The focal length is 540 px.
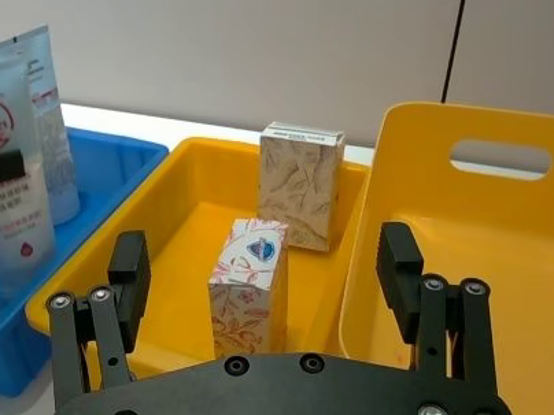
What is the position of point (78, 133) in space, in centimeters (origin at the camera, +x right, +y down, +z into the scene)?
(-18.3, -6.9, 48.6)

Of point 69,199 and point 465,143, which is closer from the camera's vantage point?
point 69,199

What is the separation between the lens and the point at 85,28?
23.30 inches

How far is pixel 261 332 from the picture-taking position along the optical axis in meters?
0.287

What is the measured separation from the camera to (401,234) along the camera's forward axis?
0.179 metres

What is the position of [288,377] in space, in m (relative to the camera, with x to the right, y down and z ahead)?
(0.002, 0.037, 0.119)

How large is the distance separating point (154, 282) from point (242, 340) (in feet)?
0.479

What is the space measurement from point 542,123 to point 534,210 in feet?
0.253

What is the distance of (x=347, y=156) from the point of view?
1.891ft

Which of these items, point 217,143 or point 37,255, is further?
point 217,143

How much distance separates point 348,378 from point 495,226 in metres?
0.396

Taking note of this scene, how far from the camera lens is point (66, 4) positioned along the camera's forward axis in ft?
1.900

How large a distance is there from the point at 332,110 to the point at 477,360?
45.7 cm

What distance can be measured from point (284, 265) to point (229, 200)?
0.180 metres

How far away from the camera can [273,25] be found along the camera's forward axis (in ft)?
1.749

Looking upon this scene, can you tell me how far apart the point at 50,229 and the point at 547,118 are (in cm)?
38.3

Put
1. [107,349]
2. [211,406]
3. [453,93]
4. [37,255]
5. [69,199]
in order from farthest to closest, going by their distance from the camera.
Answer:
[453,93], [69,199], [37,255], [107,349], [211,406]

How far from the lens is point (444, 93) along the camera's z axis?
20.84 inches

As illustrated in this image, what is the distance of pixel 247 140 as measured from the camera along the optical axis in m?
0.600

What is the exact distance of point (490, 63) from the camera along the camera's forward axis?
498 millimetres

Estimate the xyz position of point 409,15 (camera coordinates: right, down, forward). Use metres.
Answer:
(0.121, -0.176, 0.492)

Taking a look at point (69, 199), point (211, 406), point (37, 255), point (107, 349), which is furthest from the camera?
point (69, 199)
